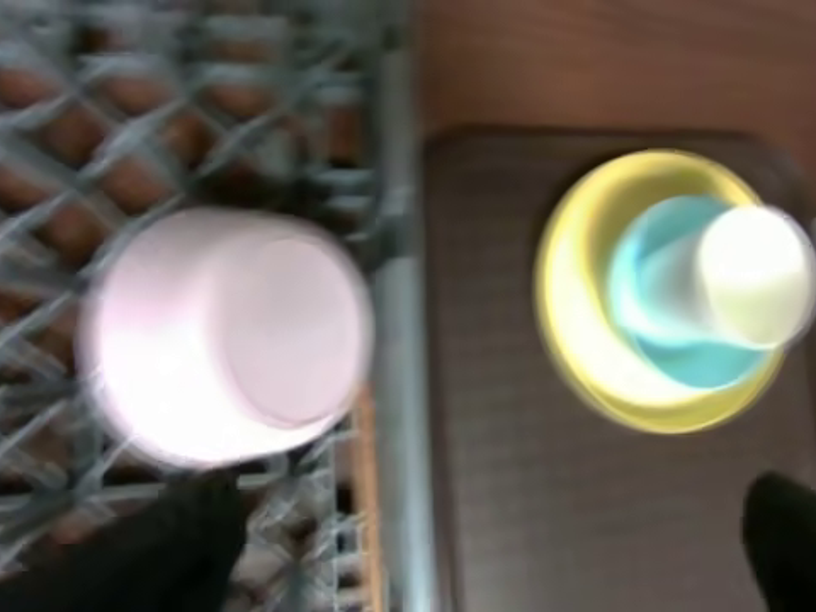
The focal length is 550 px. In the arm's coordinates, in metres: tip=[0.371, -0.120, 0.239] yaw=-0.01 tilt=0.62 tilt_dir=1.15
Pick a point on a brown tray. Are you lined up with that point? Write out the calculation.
Brown tray: at (589, 509)
Going straight down, the gripper lands at: (380, 413)
Error right in the image ~ 0.140 m
Error up in the image ~ -0.067 m
Image right, in the arm's axes = (cos(yaw), sin(yaw)) = (cos(-0.01), sin(-0.01)) = (1.000, -0.010)
Image up, in the arm's axes = (-sin(yaw), cos(yaw)) = (0.010, 1.000)
Move = error right * image right + error up * image up = 0.140 * (1.000, -0.010) + (-0.067) * (0.010, 1.000) = (0.139, -0.068) m
New position = tip + move = (0.371, -0.120) + (0.139, -0.068) = (0.510, -0.188) m
Length of the move = sqrt(0.139**2 + (-0.068)**2) = 0.155 m
Lined up (within 0.02 m)? 0.155 >= 0.02, so no
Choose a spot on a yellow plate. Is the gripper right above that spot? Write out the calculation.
Yellow plate: at (633, 181)
Going straight down, the gripper lands at: (380, 413)
Error right in the image ~ 0.166 m
Error up in the image ~ 0.151 m
Image right, in the arm's axes = (cos(yaw), sin(yaw)) = (cos(-0.01), sin(-0.01)) = (1.000, -0.010)
Image up, in the arm's axes = (-sin(yaw), cos(yaw)) = (0.010, 1.000)
Move = error right * image right + error up * image up = 0.166 * (1.000, -0.010) + 0.151 * (0.010, 1.000) = (0.168, 0.149) m
New position = tip + move = (0.371, -0.120) + (0.168, 0.149) = (0.539, 0.029) m
Length of the move = sqrt(0.168**2 + 0.149**2) = 0.225 m
Lined up (within 0.02 m)? 0.225 >= 0.02, so no
